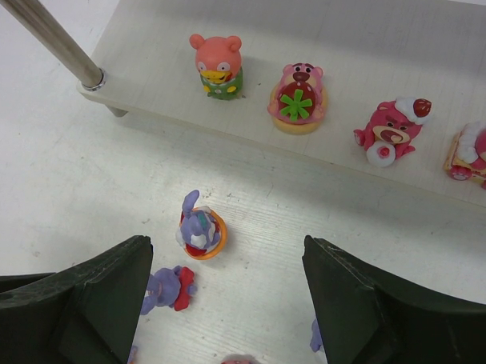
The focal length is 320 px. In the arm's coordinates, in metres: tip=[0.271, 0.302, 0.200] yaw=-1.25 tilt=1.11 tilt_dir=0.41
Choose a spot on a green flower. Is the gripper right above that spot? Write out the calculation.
Green flower: pixel (295, 97)
Going straight down, the gripper lands at: (255, 247)
Gap right in the image ≈ 0.043 m
Gap up in the image ≈ 0.109 m
Image right, in the arm's axes = (cos(yaw), sin(yaw)) = (cos(-1.25), sin(-1.25)) = (0.315, -0.949)
Image up, in the arm's axes = (-sin(yaw), cos(yaw)) = (0.949, 0.315)
Move = gap right * image right + gap up * image up = 0.043 * (0.315, -0.949) + 0.109 * (0.949, 0.315) = (0.117, -0.006) m
New position = tip + move = (0.271, 0.302) + (0.117, -0.006) = (0.388, 0.296) m
Length of the move = sqrt(0.117^2 + (-0.006)^2) = 0.117 m
Lined up (within 0.02 m)? 0.117 >= 0.02, so no
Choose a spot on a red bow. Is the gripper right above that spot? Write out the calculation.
Red bow: pixel (184, 289)
Going straight down, the gripper lands at: (255, 247)
Gap right in the image ≈ -0.070 m
Gap up in the image ≈ -0.042 m
Image right, in the arm's axes = (cos(yaw), sin(yaw)) = (cos(-1.25), sin(-1.25)) = (0.315, -0.949)
Image up, in the arm's axes = (-sin(yaw), cos(yaw)) = (0.949, 0.315)
Move = gap right * image right + gap up * image up = -0.070 * (0.315, -0.949) + (-0.042) * (0.949, 0.315) = (-0.062, 0.053) m
New position = tip + move = (0.271, 0.302) + (-0.062, 0.053) = (0.209, 0.355) m
Length of the move = sqrt((-0.062)^2 + 0.053^2) = 0.082 m
Lined up (within 0.02 m)? 0.082 >= 0.02, so no
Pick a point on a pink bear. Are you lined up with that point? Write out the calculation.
Pink bear: pixel (219, 65)
Going straight down, the gripper lands at: (255, 247)
Gap right in the image ≈ -0.018 m
Gap up in the image ≈ 0.145 m
Image right, in the arm's axes = (cos(yaw), sin(yaw)) = (cos(-1.25), sin(-1.25)) = (0.315, -0.949)
Image up, in the arm's axes = (-sin(yaw), cos(yaw)) = (0.949, 0.315)
Move = gap right * image right + gap up * image up = -0.018 * (0.315, -0.949) + 0.145 * (0.949, 0.315) = (0.132, 0.063) m
New position = tip + move = (0.271, 0.302) + (0.132, 0.063) = (0.403, 0.365) m
Length of the move = sqrt(0.132^2 + 0.063^2) = 0.146 m
Lined up (within 0.02 m)? 0.146 >= 0.02, so no
